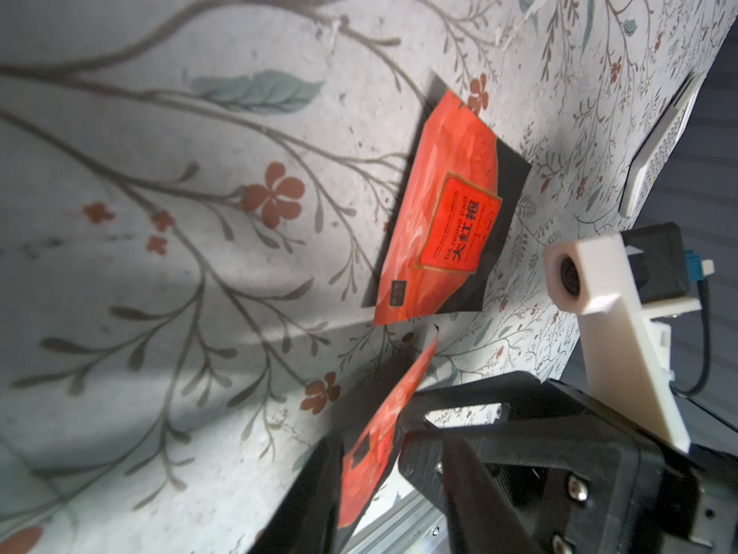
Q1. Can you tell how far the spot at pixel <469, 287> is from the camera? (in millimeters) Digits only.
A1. 163

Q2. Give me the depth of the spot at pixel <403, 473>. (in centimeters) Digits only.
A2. 13.1

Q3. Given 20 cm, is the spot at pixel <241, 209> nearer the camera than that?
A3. Yes

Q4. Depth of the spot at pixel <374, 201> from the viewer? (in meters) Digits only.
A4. 0.102

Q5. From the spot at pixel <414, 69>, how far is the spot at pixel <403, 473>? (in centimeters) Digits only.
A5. 14.2

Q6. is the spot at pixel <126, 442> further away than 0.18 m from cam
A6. No

